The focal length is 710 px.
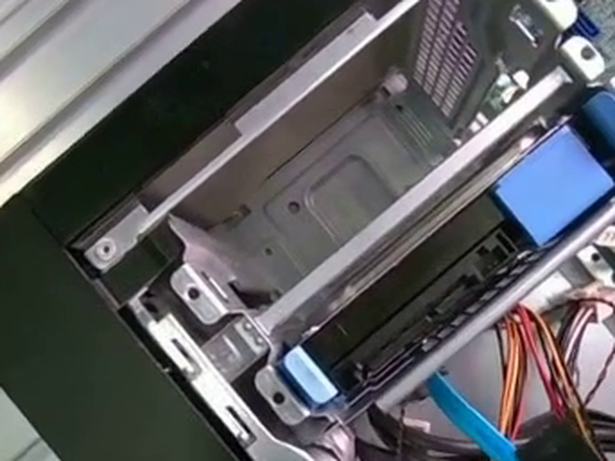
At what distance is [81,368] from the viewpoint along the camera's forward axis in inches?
7.02

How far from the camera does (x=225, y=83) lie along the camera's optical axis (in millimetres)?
182

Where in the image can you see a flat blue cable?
(495, 438)

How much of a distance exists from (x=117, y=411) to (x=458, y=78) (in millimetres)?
184

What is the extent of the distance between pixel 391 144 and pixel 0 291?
21.4 cm

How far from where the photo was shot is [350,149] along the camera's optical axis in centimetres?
35.1

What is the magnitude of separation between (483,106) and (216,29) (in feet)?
0.426

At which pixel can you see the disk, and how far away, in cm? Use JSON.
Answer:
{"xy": [441, 268], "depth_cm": 19.4}

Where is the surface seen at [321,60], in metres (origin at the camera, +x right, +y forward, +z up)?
(0.004, 0.187, 0.043)

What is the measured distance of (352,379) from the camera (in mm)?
191

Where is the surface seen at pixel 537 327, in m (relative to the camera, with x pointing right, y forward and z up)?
(0.094, 0.284, -0.040)

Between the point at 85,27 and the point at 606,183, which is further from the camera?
the point at 85,27

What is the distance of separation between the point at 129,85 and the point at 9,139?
0.222 ft

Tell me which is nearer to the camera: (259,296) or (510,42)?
(510,42)

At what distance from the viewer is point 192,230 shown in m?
0.226

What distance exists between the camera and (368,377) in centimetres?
19.3

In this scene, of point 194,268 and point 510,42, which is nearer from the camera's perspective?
point 194,268

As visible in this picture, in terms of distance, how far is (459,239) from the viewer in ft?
0.635

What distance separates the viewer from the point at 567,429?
0.456 feet
